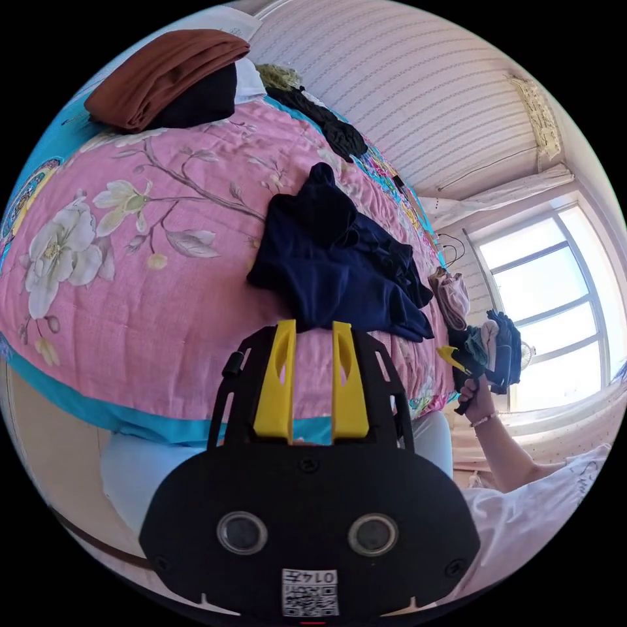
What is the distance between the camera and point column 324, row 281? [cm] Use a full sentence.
The camera is separated from point column 324, row 281 by 22.4 centimetres.
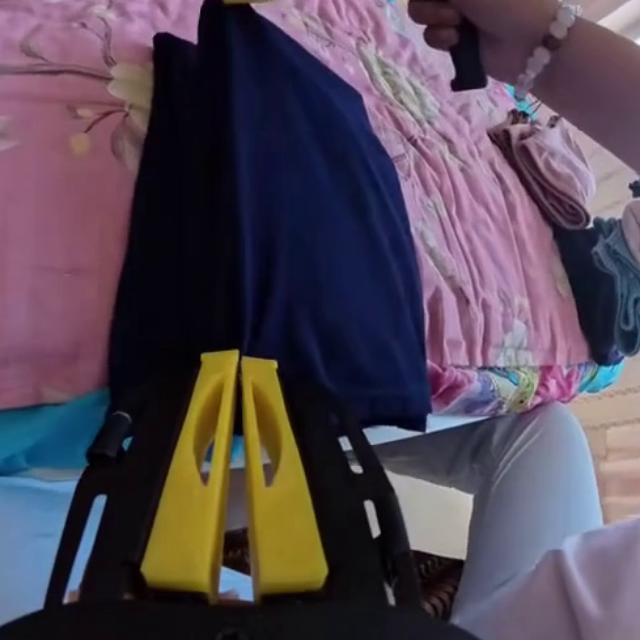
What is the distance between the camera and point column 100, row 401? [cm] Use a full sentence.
The camera is separated from point column 100, row 401 by 18.0 centimetres.
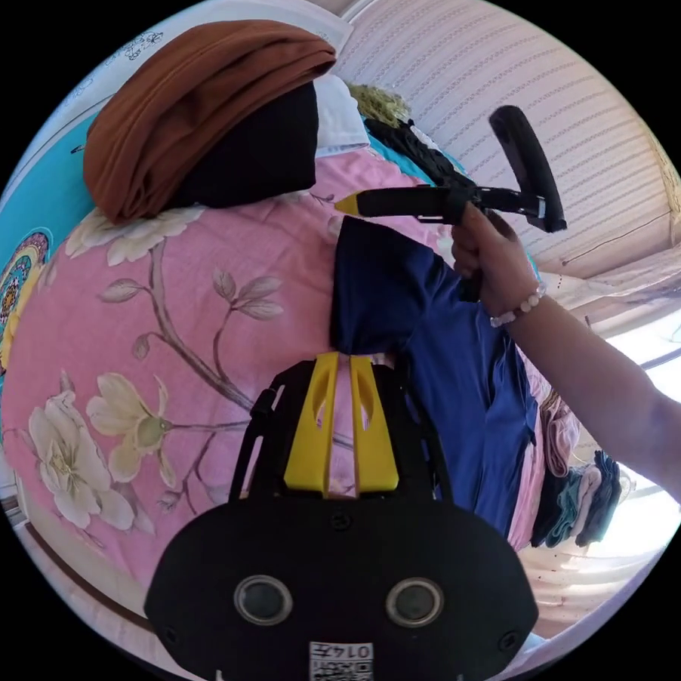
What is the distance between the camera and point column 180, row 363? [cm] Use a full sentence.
The camera is separated from point column 180, row 363 by 12.7 centimetres.
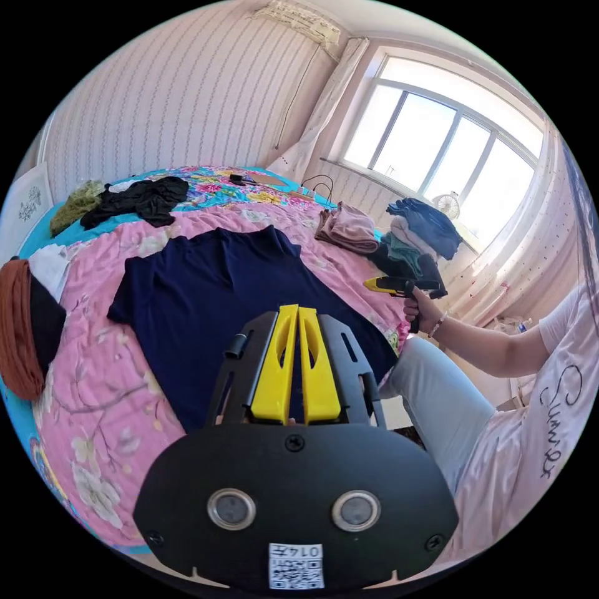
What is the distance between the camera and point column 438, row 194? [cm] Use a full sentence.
The camera is separated from point column 438, row 194 by 117.9 centimetres.
